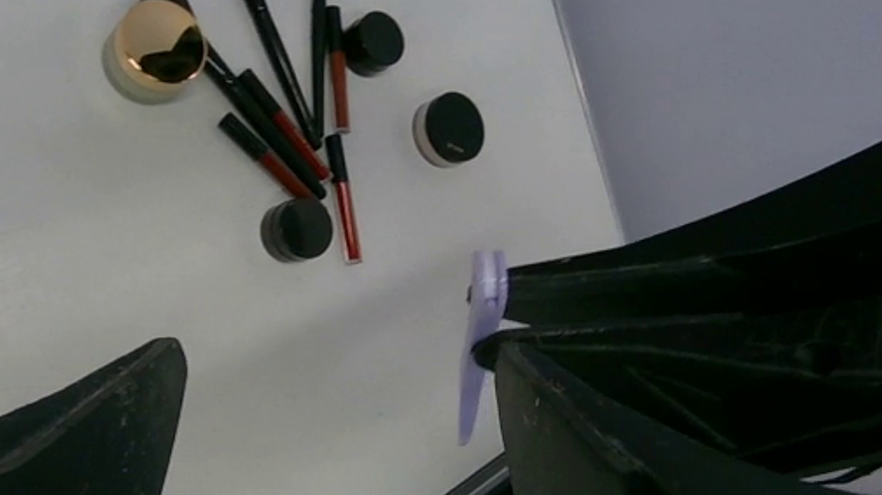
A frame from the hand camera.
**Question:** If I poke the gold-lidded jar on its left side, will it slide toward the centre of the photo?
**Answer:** yes

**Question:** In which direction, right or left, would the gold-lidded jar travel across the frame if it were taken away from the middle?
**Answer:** left

